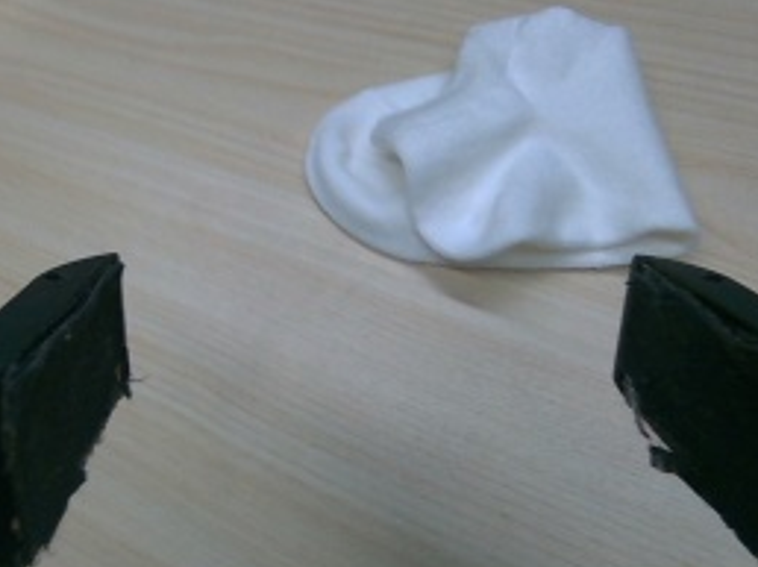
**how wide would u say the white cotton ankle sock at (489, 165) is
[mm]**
Approx. 97 millimetres.

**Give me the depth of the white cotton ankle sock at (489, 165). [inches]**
Approx. 7 inches.

